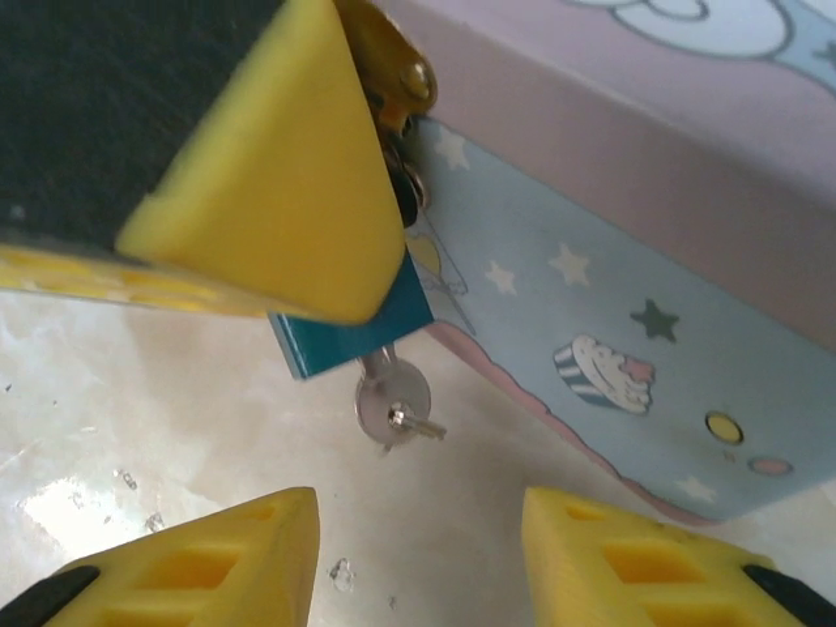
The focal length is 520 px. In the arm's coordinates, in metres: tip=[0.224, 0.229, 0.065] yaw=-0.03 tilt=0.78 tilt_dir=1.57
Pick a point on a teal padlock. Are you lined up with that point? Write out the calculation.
Teal padlock: at (350, 336)
Where the gripper would land if lowered vertically: (426, 505)
Offset right in the picture ≈ -0.011 m
Offset up in the picture ≈ 0.027 m
Picture right, in the arm's axes = (cos(yaw), sin(yaw)) = (cos(-0.03), sin(-0.03)) = (1.000, -0.030)
Picture up, in the arm's axes = (-sin(yaw), cos(yaw)) = (0.030, 1.000)
Move = offset right · picture right + offset up · picture up = -0.011 · (1.000, -0.030) + 0.027 · (0.030, 1.000) = (-0.010, 0.027) m
New position = tip + move = (0.224, 0.229) + (-0.010, 0.027) = (0.214, 0.256) m
Length of the move = √((-0.010)² + 0.027²) = 0.029 m
Lined up (within 0.02 m)? 0.029 ≥ 0.02, so no
